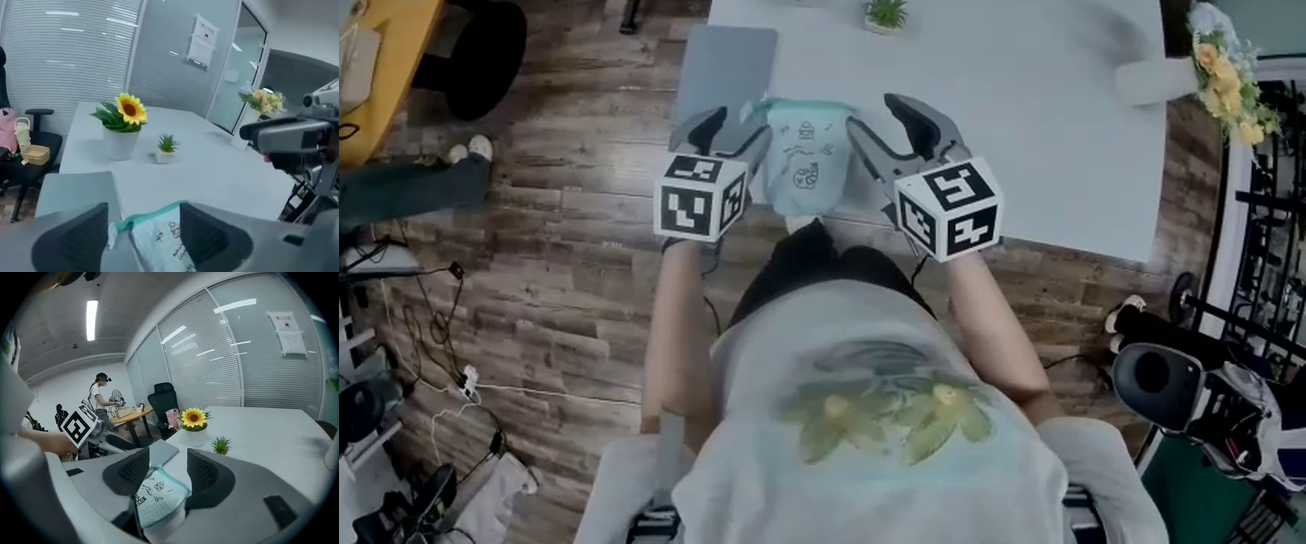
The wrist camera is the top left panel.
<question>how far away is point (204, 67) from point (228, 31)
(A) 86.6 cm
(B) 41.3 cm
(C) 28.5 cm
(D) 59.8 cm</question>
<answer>(D) 59.8 cm</answer>
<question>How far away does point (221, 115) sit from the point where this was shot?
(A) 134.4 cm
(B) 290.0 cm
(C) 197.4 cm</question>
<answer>(C) 197.4 cm</answer>
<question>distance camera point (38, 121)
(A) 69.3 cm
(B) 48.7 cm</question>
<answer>(A) 69.3 cm</answer>
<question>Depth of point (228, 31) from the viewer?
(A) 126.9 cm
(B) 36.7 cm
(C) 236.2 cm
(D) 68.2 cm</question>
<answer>(A) 126.9 cm</answer>
